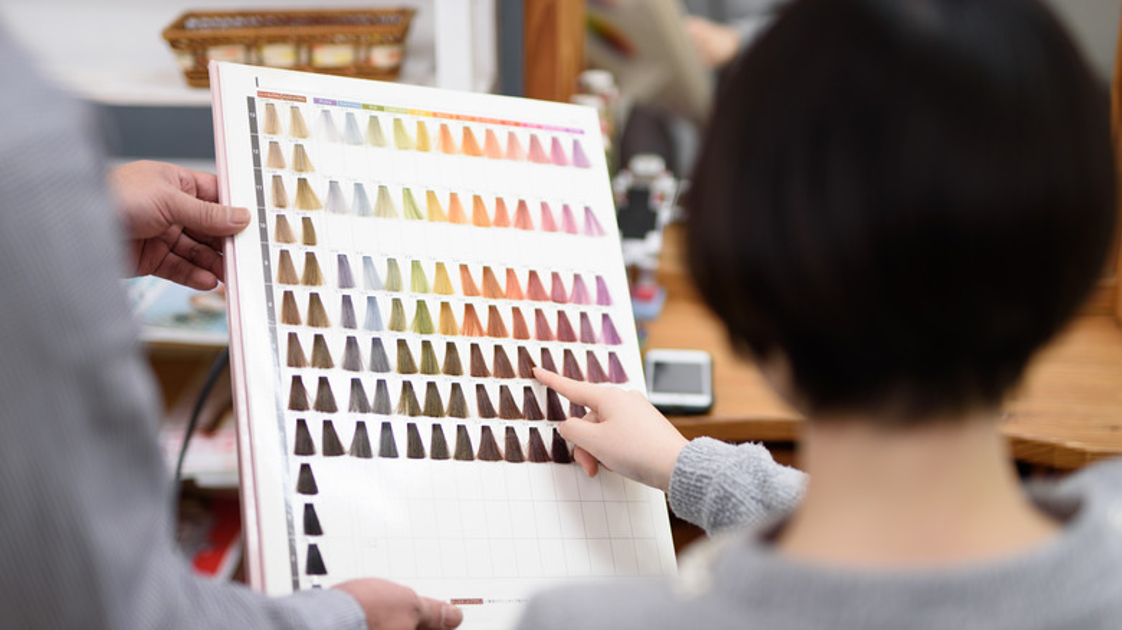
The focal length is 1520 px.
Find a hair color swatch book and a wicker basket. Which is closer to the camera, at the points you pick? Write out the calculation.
Hair color swatch book: pixel (423, 340), depth ≈ 110.5 cm
Wicker basket: pixel (294, 40), depth ≈ 160.5 cm
Compare the depths: 110.5 < 160.5
Closer to the camera: hair color swatch book
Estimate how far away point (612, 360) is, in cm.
114.9
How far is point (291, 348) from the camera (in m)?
1.06
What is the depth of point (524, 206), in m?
1.17
